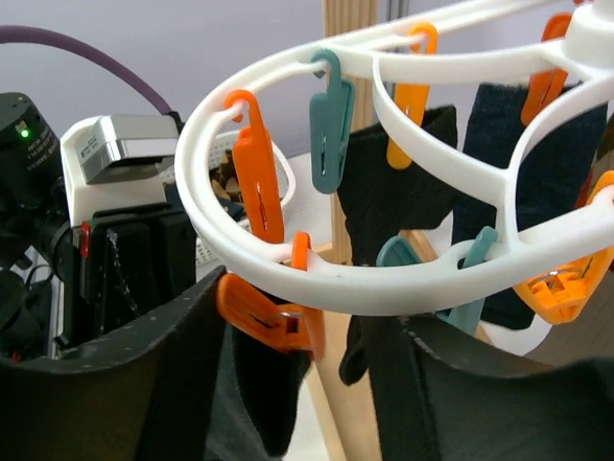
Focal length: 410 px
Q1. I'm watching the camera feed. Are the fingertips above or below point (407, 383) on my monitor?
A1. The fingertips appear above point (407, 383) in the shot.

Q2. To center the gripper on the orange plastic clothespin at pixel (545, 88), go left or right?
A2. Right.

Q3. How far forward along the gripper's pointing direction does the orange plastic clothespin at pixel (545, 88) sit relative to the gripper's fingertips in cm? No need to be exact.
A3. Still 10 centimeters.

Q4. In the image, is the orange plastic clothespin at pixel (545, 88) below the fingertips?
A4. No.

